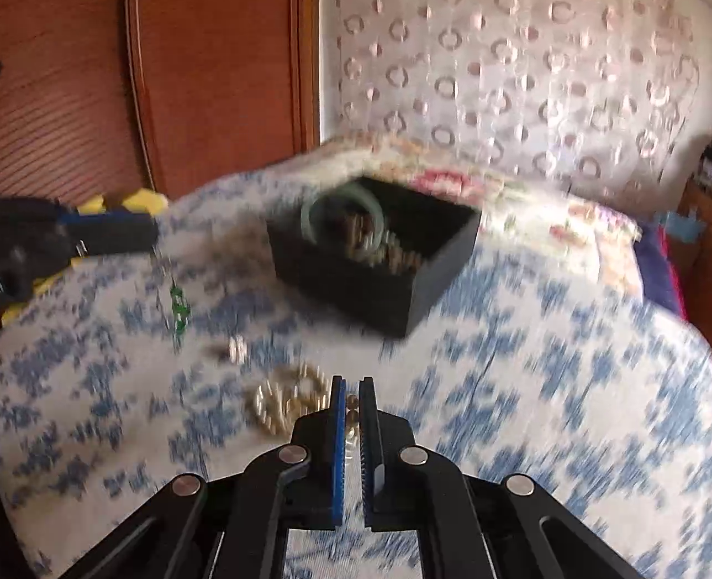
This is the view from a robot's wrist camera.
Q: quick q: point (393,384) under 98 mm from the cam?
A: No
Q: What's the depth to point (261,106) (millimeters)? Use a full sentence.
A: From the viewpoint of this photo, point (261,106) is 1102 mm away.
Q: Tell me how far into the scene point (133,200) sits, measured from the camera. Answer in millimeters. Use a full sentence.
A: The range from the camera to point (133,200) is 592 mm.
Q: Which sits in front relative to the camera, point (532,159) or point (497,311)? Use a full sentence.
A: Comparing how far point (532,159) and point (497,311) are from the camera, the nearer is point (497,311).
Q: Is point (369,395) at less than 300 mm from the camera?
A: Yes
